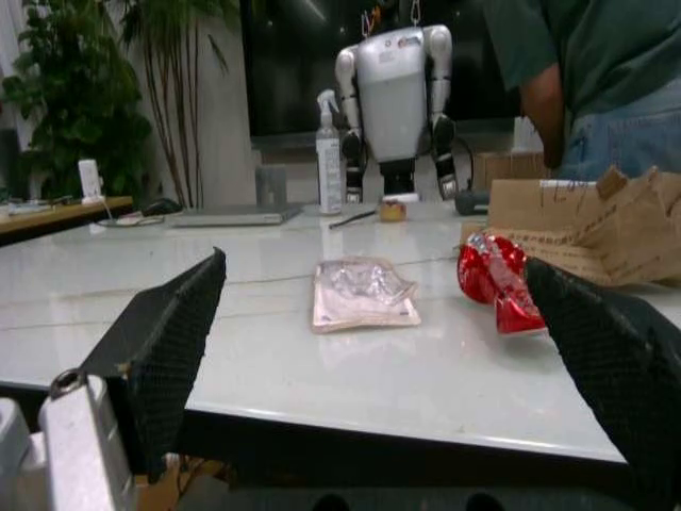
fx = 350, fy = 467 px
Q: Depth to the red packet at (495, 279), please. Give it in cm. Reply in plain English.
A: The red packet at (495, 279) is at a depth of 31 cm.
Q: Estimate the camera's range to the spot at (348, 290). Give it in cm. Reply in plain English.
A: Along the camera's viewing axis, the spot at (348, 290) is 40 cm out.
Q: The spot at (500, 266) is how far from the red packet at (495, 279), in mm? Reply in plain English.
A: A string stretched from the red packet at (495, 279) to the spot at (500, 266) would measure 18 mm.
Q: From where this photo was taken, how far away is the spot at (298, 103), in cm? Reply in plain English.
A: The depth of the spot at (298, 103) is 248 cm.
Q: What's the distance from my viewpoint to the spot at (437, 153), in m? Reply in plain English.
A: The spot at (437, 153) appears at a camera distance of 1.05 m.
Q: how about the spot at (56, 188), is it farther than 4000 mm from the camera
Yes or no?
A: no
